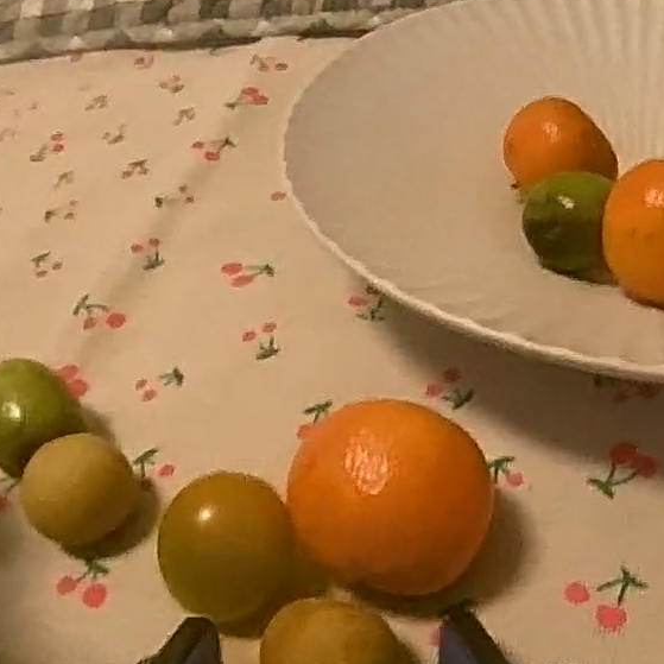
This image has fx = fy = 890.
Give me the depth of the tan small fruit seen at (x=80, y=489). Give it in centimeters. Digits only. 19.7
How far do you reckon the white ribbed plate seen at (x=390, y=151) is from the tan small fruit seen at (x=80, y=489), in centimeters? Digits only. 14.0
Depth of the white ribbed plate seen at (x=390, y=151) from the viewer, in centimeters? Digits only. 26.3
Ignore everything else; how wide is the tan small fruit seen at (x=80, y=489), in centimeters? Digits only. 2.7
